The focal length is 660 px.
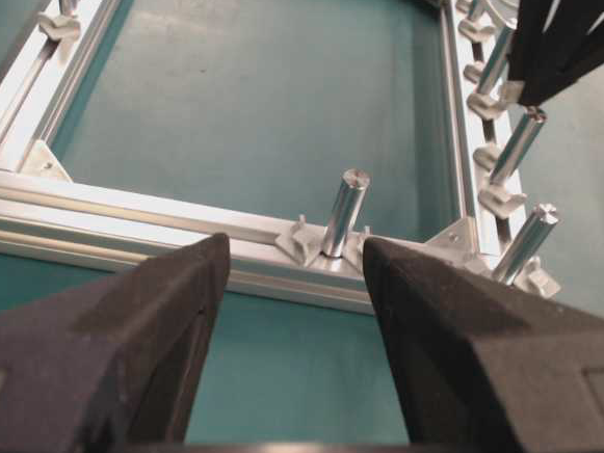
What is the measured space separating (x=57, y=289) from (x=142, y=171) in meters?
0.092

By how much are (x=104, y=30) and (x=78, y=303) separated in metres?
0.402

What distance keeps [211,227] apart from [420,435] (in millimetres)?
227

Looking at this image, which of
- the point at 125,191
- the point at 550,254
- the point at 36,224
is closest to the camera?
the point at 36,224

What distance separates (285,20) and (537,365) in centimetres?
47.2

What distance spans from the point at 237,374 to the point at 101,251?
0.298 feet

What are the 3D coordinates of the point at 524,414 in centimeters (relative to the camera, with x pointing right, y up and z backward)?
(2.3, -1.9, -6.8)

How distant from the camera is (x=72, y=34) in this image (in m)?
0.403

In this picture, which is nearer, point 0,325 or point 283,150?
point 0,325

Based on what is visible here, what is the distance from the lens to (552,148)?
0.469m

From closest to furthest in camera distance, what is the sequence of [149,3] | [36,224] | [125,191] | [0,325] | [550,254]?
[0,325]
[36,224]
[125,191]
[550,254]
[149,3]

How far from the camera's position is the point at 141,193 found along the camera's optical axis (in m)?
0.371

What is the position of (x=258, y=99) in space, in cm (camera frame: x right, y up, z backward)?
(-2.9, 8.6, -44.3)

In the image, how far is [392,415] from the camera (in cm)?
31.2

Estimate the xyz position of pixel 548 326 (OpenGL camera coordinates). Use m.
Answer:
(0.030, -0.012, -0.081)

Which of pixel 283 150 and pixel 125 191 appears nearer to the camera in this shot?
pixel 125 191

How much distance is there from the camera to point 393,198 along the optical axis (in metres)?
0.407

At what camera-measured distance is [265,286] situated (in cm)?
33.4

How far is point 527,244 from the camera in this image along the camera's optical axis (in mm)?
309

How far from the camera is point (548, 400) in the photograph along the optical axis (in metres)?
0.069

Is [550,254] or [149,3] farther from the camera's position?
[149,3]

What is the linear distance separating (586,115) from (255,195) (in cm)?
27.4

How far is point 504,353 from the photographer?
75mm
